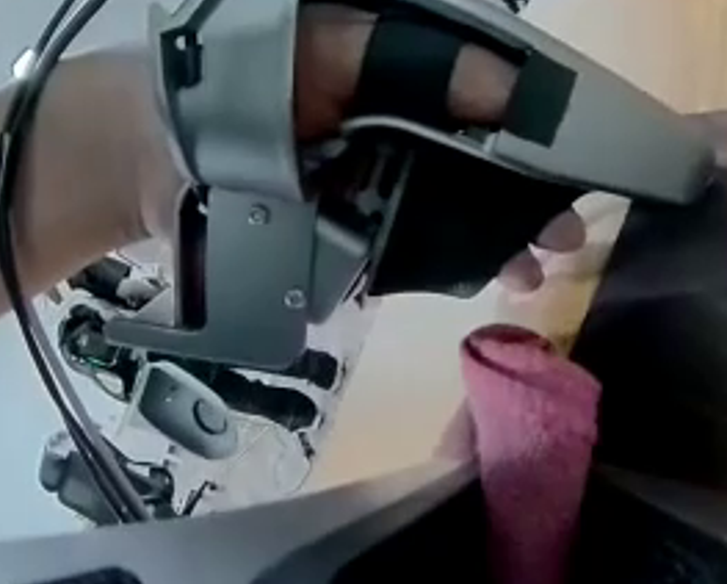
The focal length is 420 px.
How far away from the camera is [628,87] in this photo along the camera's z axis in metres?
0.090

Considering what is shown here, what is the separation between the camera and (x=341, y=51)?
10.7 cm

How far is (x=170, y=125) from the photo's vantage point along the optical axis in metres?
0.104

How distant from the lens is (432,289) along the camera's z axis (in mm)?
156

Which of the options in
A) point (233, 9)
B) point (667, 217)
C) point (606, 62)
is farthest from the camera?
point (606, 62)

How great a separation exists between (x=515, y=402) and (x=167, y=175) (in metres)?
0.125

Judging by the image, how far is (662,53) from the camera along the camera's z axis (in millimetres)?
150

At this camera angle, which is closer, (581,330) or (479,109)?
(479,109)

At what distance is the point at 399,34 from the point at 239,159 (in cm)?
5.3

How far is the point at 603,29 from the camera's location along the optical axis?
210 millimetres

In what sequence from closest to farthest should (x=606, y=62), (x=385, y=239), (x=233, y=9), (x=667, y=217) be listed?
(x=233, y=9) → (x=667, y=217) → (x=385, y=239) → (x=606, y=62)

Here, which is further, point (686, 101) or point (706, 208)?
point (686, 101)

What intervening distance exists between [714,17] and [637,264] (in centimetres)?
15.1

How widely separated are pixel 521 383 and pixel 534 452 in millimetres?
13

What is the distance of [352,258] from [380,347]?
0.402ft

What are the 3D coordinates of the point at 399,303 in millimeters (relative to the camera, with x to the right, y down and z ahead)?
(20, 6, 243)

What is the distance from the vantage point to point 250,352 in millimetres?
135

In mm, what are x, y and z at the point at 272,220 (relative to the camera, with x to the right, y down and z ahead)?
(-26, -20, 121)

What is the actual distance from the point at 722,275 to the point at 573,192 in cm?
5.8

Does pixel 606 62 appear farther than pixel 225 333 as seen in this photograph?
Yes

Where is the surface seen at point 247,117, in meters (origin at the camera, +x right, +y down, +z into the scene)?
(-0.029, -0.040, 0.099)

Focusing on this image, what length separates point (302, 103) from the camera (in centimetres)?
11.5

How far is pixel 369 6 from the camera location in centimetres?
10.4
